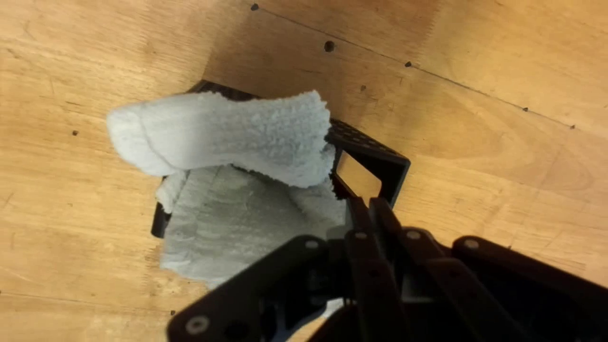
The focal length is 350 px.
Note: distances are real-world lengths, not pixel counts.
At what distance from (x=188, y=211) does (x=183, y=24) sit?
7.08 inches

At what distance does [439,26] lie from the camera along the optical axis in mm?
319

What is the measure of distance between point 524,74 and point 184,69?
12.90 inches

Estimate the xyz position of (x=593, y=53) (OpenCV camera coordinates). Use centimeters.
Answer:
(29.7, -12.3, 35.9)

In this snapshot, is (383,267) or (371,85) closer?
(383,267)

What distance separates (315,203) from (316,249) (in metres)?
0.064

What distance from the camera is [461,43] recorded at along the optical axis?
0.329 metres

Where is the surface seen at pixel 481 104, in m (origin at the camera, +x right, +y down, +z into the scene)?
(0.179, -0.069, 0.354)

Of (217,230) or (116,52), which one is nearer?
(217,230)

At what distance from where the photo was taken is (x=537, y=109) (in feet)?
1.209

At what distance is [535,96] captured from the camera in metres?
0.363

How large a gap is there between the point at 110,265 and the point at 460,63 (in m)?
0.387

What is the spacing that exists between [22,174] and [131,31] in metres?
0.152

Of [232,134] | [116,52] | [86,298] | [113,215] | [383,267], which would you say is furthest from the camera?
[86,298]

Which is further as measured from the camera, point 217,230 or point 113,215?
point 113,215

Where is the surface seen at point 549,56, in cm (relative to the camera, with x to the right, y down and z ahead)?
(24.6, -11.7, 35.0)

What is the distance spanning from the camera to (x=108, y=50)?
0.275 m

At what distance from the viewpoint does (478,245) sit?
119mm

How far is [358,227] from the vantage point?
13.5 cm

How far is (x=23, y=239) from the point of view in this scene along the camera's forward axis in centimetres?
30.9

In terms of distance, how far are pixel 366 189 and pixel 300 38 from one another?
0.527ft

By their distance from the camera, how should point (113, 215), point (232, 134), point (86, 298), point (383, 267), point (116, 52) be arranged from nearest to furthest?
point (383, 267) < point (232, 134) < point (116, 52) < point (113, 215) < point (86, 298)

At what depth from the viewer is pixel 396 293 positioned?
9.0 cm
